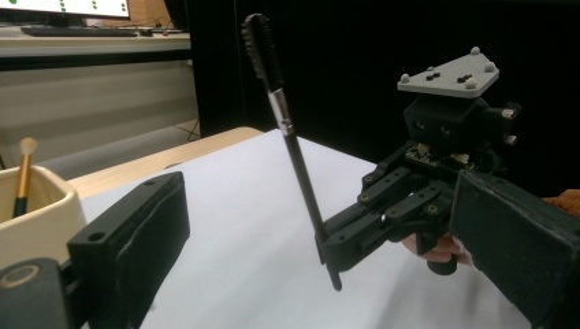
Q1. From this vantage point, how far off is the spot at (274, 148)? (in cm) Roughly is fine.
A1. 59

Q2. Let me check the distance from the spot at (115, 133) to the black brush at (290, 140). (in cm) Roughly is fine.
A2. 163

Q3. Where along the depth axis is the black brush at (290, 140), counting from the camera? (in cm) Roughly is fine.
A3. 13

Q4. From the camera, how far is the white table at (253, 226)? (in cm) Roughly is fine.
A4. 37

